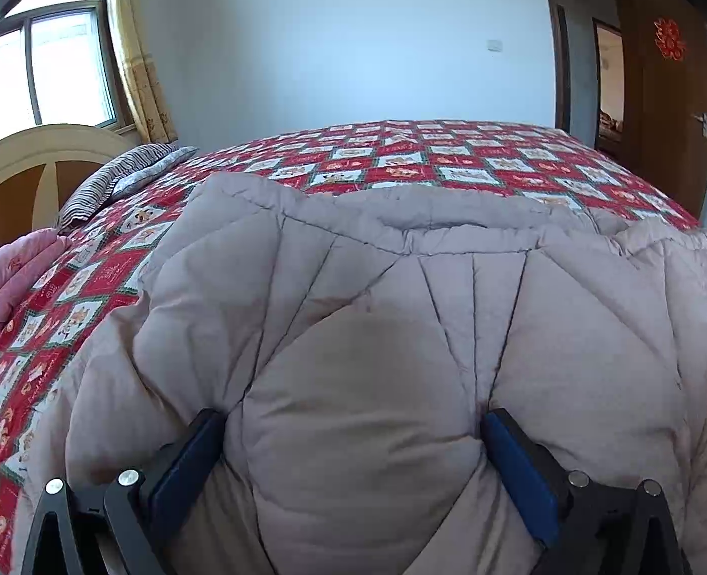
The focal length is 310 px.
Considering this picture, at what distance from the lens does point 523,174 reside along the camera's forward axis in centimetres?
42.3

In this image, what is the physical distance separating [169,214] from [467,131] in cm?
81.6

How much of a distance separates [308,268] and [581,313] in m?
0.12

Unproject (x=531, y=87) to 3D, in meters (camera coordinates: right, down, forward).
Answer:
(1.181, -1.388, 1.506)

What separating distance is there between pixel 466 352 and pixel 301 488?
7.7 cm

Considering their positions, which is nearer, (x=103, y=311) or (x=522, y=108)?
(x=103, y=311)

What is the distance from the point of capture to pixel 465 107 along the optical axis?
1.70 meters

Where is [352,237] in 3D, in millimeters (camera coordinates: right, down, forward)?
(0, -24, 145)

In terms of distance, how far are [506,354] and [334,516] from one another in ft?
0.28

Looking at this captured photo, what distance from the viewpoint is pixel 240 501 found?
0.255 ft

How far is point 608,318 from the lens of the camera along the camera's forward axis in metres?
0.09

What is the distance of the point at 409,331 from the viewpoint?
117 mm

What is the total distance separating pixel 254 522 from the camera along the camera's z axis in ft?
0.24

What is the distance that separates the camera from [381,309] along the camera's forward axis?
0.410 ft

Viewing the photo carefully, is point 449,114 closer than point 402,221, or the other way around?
point 402,221

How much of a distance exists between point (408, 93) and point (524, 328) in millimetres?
2061

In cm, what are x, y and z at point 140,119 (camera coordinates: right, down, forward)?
(-117.6, -99.1, 124.1)

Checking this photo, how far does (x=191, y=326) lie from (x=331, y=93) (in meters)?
2.10

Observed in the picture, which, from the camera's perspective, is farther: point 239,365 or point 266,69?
point 266,69

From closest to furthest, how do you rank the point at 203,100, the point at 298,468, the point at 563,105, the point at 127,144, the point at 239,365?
the point at 298,468, the point at 239,365, the point at 127,144, the point at 563,105, the point at 203,100

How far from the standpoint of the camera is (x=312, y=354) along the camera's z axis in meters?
0.11

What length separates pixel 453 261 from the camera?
0.14 m

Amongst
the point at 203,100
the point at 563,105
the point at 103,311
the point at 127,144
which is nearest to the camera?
the point at 103,311
